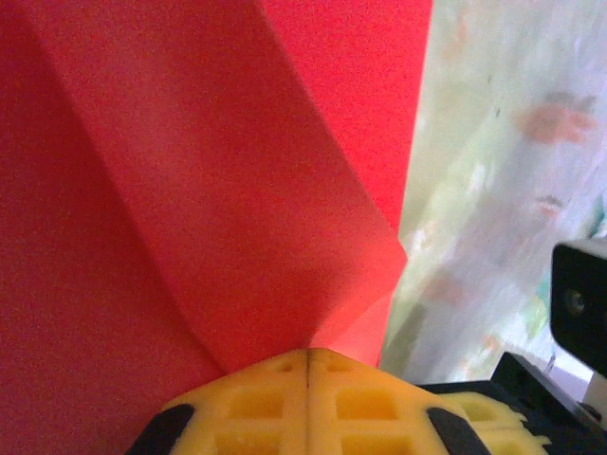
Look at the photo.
> How much distance separates the camera from the spot at pixel (x=179, y=270) in millimetres?
61
> How far is the spot at pixel (x=357, y=386) from where the picture was taken in millimetres?
71
> Camera-to-spot at pixel (x=524, y=270) range in millimetres?
235
